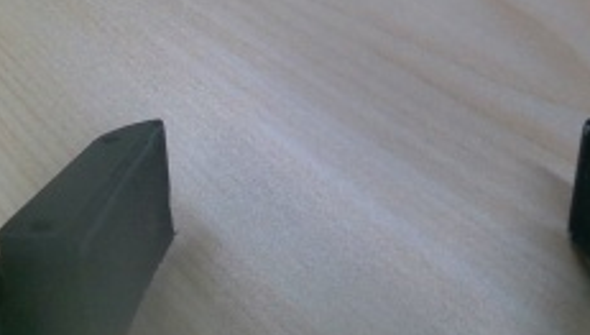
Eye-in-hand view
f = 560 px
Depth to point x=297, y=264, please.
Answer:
10.7 cm
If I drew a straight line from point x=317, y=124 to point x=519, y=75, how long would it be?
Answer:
4.6 cm
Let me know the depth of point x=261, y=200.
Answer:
11.3 cm
